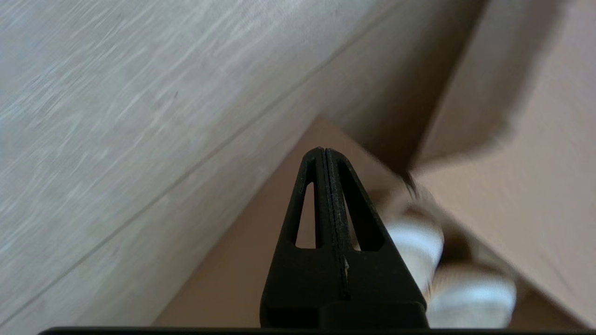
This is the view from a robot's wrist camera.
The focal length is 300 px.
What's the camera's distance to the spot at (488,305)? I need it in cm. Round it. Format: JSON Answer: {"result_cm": 21}
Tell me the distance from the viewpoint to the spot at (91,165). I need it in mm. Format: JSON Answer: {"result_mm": 212}
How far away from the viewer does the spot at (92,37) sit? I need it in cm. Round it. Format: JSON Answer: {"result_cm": 18}
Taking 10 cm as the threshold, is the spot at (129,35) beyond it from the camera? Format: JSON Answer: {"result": true}
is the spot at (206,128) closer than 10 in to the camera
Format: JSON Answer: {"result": true}
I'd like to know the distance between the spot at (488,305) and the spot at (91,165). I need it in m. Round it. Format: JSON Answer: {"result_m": 0.30}
